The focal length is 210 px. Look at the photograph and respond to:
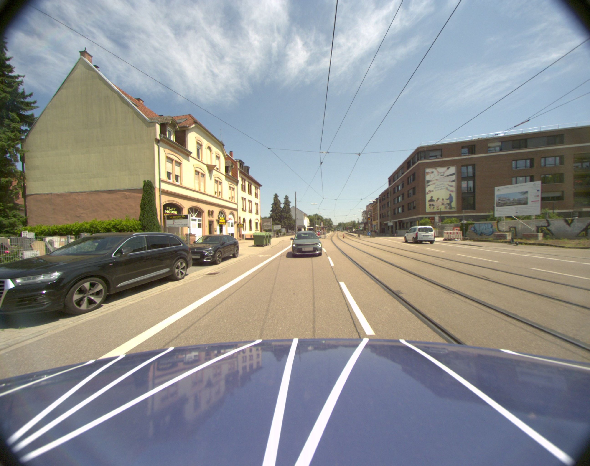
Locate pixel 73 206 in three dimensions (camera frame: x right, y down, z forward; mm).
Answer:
(-18746, -2464, 17447)

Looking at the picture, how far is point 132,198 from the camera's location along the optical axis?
16683 mm

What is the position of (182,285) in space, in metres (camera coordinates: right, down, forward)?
(-3.93, 1.74, 7.17)

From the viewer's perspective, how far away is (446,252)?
1264 cm

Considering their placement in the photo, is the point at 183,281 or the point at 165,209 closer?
the point at 183,281

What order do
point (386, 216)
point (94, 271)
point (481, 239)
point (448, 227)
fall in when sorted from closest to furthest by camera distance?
point (94, 271) → point (481, 239) → point (448, 227) → point (386, 216)

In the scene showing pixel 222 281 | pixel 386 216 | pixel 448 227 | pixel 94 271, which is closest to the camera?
pixel 94 271

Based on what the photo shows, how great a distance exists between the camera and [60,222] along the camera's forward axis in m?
17.7

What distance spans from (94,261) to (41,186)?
22.2 metres

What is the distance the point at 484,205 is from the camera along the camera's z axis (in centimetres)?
3723

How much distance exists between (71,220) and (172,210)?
807 cm

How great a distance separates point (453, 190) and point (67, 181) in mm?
53118

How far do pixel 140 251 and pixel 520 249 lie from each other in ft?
69.6

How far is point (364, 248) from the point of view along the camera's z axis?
16453mm

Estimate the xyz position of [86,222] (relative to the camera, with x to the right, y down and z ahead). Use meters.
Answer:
(-17.53, -1.04, 17.35)

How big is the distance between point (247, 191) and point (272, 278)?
31259mm

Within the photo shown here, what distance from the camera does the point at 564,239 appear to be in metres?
15.2

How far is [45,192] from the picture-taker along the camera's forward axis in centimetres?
1783

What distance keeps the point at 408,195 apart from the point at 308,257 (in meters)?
43.7

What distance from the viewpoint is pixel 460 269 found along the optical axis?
7.74 meters

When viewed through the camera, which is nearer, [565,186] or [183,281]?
[183,281]

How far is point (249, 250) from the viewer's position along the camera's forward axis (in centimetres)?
1856

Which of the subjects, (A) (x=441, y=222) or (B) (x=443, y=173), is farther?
(B) (x=443, y=173)
